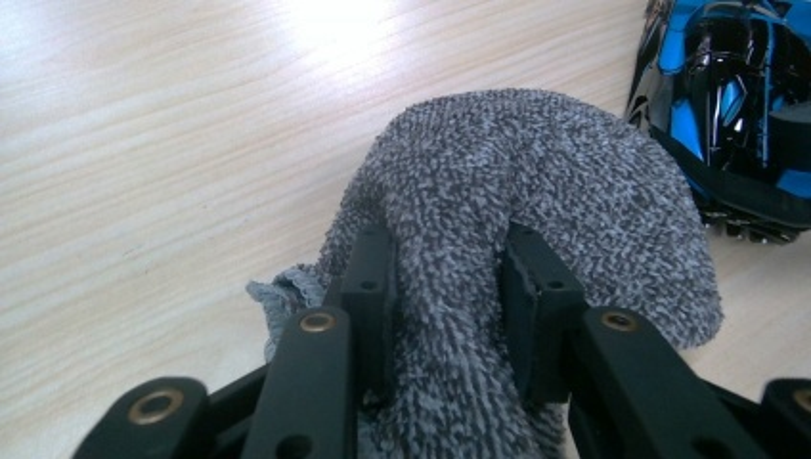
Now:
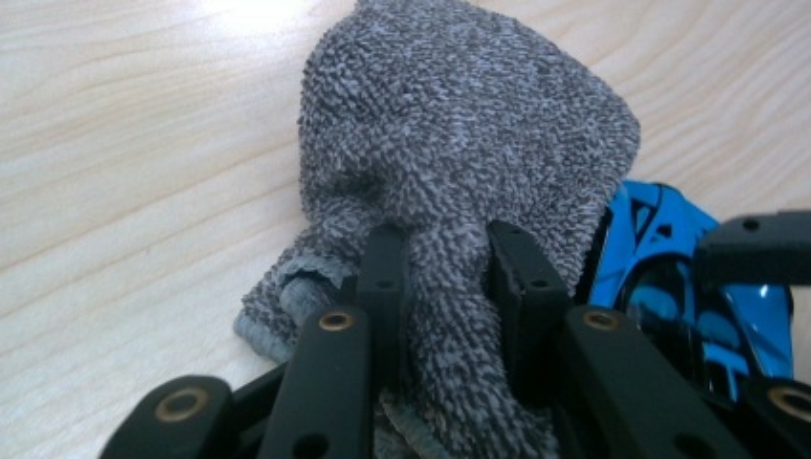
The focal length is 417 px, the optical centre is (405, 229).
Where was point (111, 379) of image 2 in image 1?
[393, 82]
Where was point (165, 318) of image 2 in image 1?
[414, 60]
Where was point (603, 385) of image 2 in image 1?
on the gripper
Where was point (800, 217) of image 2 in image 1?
moved
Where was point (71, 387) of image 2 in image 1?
[375, 84]
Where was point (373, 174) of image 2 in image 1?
moved
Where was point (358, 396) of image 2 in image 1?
on the gripper
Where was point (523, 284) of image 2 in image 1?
on the gripper
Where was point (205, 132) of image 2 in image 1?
out of view
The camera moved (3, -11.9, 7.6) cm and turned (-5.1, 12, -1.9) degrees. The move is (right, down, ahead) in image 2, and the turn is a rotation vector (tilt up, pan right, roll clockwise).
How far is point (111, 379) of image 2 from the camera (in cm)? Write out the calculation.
Match in image 1: (393, 82)
Lens distortion: small
Without the rotation = (393, 82) rotated by (5.1, -12, 1.9) degrees = (307, 32)
Parallax in y = 32 - 379 = -347 px
Pixels from centre = 32 - 229 = -197 px
Depth = (focal length * move down - pixels from centre * move ahead) / parallax = (417 * (-11.9) - (-197) * 7.6) / (-347) = (-4962.3 - (-1497.2)) / (-347) = -3465.1 / (-347) = 10.0 cm
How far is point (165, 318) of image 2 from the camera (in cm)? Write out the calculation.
Match in image 1: (414, 60)
Lens distortion: small
Without the rotation = (414, 60) rotated by (5.1, -12, 1.9) degrees = (331, 11)
Parallax in y = 11 - 318 = -307 px
Pixels from centre = 11 - 229 = -218 px
Depth = (focal length * move down - pixels from centre * move ahead) / parallax = (417 * (-11.9) - (-218) * 7.6) / (-307) = (-4962.3 - (-1656.8)) / (-307) = -3305.5 / (-307) = 10.8 cm
